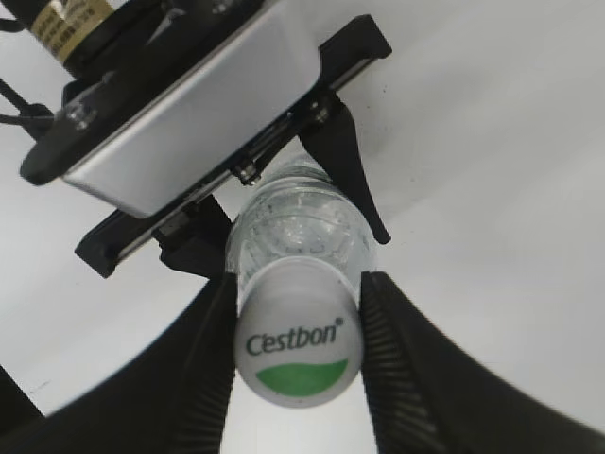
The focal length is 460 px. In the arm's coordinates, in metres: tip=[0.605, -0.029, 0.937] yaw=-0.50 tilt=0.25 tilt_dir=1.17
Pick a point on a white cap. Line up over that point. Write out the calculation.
White cap: at (298, 344)
Spot straight below the gripper: (300, 306)
Error right in the image ≈ 0.000 m
Error up in the image ≈ 0.000 m
Image right, in the arm's axes = (cos(yaw), sin(yaw)) = (cos(-0.50), sin(-0.50)) = (0.878, -0.479)
Image up, in the arm's axes = (-sin(yaw), cos(yaw)) = (0.479, 0.878)
Move = error right × image right + error up × image up = 0.000 × (0.878, -0.479) + 0.000 × (0.479, 0.878) = (0.000, 0.000) m
Goal = tip + move = (0.605, -0.029) + (0.000, 0.000) = (0.605, -0.029) m
Distance to move = √(0.000² + 0.000²) = 0.000 m
Lined up before the move (within 0.02 m)? 0.000 < 0.02, so yes
